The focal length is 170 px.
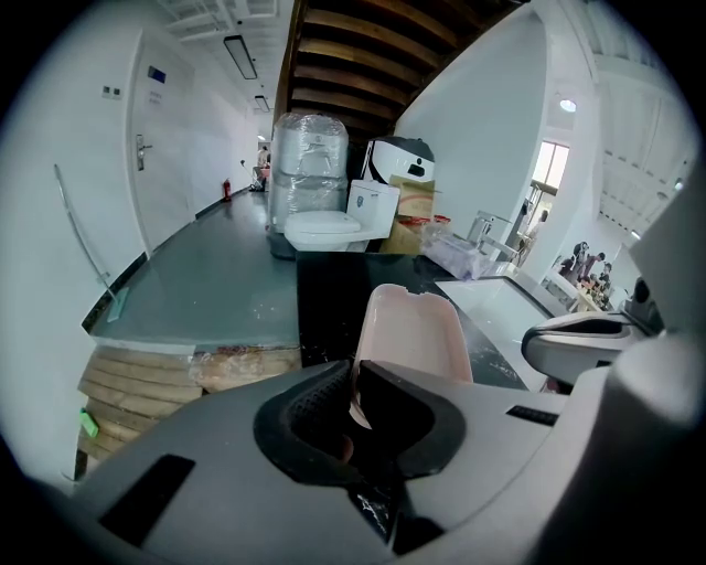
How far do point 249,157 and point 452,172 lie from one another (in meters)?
4.892

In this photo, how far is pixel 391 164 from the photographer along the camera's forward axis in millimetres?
1101

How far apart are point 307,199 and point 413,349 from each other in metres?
1.242

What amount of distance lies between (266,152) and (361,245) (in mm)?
5325

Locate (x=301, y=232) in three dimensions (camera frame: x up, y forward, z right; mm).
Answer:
(264, 861, -283)

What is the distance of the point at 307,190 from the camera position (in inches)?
42.56

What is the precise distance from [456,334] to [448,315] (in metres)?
0.020

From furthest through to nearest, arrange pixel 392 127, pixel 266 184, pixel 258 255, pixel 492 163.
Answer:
pixel 266 184 → pixel 392 127 → pixel 258 255 → pixel 492 163

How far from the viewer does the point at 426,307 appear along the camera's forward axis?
0.148m

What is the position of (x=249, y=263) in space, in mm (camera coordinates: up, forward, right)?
(145, 1222, -844)

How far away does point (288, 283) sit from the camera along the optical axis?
3.658 ft

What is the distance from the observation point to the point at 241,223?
6.177 ft

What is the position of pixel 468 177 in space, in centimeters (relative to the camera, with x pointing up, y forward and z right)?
(78.8, 99.7, 86.6)

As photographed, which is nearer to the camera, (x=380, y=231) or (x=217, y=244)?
(x=380, y=231)

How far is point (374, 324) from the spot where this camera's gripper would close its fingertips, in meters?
0.033

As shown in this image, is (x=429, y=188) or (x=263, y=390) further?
(x=429, y=188)

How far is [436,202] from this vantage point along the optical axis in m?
1.307

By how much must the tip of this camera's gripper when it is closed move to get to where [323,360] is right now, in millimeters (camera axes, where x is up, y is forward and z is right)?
(-30, 54, -40)

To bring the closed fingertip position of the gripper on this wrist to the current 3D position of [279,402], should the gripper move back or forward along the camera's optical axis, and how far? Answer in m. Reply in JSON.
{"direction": "back", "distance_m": 0.048}

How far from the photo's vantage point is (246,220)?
1987mm

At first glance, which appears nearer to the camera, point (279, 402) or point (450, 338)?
point (279, 402)

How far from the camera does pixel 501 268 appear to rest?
563 mm

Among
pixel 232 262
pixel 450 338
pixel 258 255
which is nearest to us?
pixel 450 338

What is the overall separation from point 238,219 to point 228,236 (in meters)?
0.656

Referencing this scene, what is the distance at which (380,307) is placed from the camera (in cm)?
14.6

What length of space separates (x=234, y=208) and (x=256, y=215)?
761mm

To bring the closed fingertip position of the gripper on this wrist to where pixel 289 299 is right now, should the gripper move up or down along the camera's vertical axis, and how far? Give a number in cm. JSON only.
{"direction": "down", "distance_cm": 6.3}
